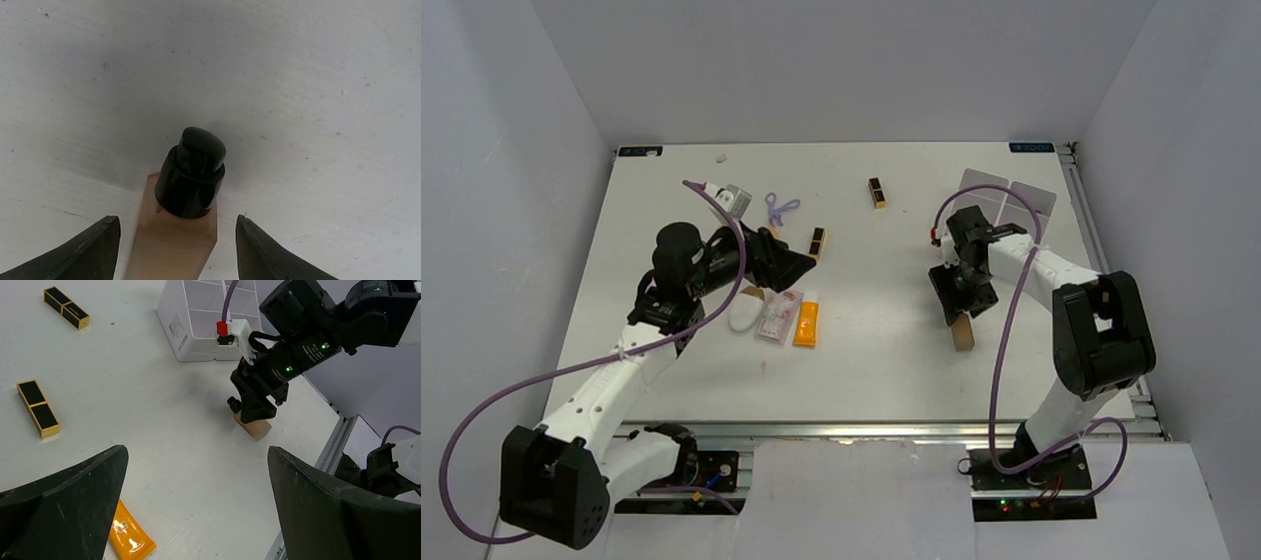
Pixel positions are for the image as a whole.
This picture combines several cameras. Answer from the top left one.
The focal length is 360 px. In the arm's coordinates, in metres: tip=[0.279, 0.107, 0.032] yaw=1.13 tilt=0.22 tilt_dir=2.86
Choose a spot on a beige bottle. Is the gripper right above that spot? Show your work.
Beige bottle: pixel (174, 252)
Where the gripper would land: (176, 223)
Error right in the picture ≈ -0.001 m
Error up in the picture ≈ -0.004 m
Picture right, in the arm's axes = (cos(yaw), sin(yaw)) = (cos(1.13), sin(1.13)) = (0.427, 0.904)
Picture up, in the arm's axes = (-sin(yaw), cos(yaw)) = (-0.904, 0.427)
Move = error right × picture right + error up × picture up = -0.001 × (0.427, 0.904) + (-0.004) × (-0.904, 0.427) = (0.003, -0.003) m
Goal = tip + move = (0.279, 0.107) + (0.003, -0.003) = (0.282, 0.104) m
Length of the move = √(0.003² + (-0.003)²) = 0.004 m
Lined up (within 0.02 m)? 0.004 < 0.02, so yes
